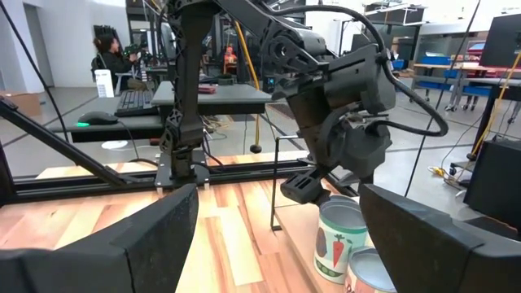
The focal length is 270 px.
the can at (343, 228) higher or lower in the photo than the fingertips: Lower
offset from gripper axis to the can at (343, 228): Right 8.7 cm, down 13.9 cm
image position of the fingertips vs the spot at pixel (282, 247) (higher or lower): Higher
